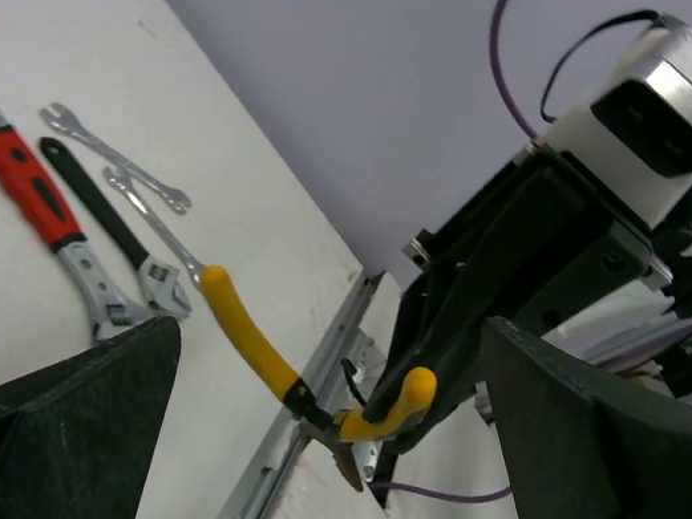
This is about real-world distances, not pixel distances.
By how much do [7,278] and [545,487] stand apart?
0.365 m

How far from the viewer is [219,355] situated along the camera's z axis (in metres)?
0.472

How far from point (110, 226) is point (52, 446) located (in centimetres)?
38.3

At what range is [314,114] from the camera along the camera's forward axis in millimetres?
797

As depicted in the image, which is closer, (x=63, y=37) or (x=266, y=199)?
(x=63, y=37)

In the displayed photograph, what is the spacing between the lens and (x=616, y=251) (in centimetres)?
19.1

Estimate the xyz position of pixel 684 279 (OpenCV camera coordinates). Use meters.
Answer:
(0.329, 0.019, 0.497)

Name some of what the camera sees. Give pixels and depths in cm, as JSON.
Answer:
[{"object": "black-handled adjustable wrench", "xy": [108, 215], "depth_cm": 44.0}, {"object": "red-handled adjustable wrench", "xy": [33, 198], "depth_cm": 38.1}, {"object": "held pliers", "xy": [253, 343], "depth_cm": 23.0}]

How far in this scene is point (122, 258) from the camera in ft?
1.440

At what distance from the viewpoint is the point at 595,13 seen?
0.661 meters

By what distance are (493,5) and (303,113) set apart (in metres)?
0.305

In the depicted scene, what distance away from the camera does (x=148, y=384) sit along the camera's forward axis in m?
0.129

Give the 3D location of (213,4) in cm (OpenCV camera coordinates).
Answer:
(-19.8, -37.9, 77.5)

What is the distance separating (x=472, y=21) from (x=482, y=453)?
0.643 meters

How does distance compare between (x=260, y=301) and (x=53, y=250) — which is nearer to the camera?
(x=53, y=250)

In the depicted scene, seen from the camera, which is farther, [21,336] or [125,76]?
[125,76]

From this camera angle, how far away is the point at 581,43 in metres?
0.657

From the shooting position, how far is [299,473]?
1.522 ft
